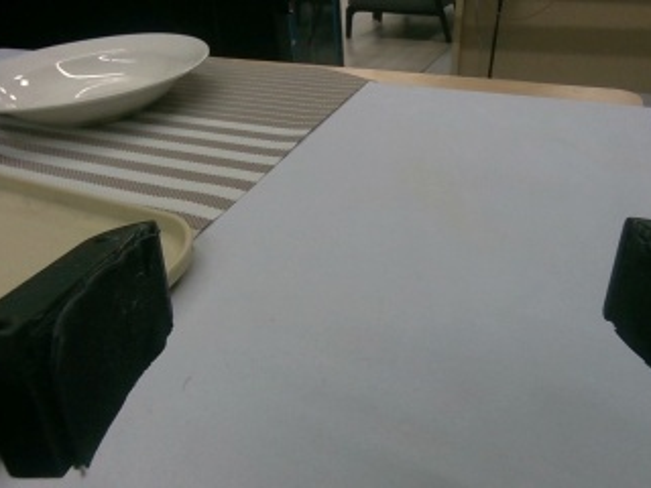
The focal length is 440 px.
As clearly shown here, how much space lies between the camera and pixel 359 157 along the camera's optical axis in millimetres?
301

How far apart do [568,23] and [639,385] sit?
1.389 metres

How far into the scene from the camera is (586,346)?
0.532 ft

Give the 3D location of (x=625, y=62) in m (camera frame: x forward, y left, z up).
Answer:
(1.200, -0.859, 0.521)

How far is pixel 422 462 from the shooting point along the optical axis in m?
0.136

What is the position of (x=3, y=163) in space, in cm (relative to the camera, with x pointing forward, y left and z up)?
(34.1, 23.8, 5.9)

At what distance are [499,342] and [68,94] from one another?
1.500ft

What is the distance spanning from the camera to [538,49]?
1.271 m

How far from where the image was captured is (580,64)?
1.249 meters

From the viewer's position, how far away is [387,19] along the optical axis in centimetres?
364.3

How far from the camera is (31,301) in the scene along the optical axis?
0.063 metres

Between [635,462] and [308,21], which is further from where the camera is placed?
[308,21]

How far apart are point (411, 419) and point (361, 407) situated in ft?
0.059

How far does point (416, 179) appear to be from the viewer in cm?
27.2

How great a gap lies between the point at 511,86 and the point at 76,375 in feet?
1.548

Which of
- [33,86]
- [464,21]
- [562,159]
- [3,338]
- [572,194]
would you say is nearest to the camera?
[3,338]

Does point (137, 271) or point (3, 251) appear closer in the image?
point (137, 271)

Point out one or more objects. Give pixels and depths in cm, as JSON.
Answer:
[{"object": "cream tray", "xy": [47, 238], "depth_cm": 25.2}]
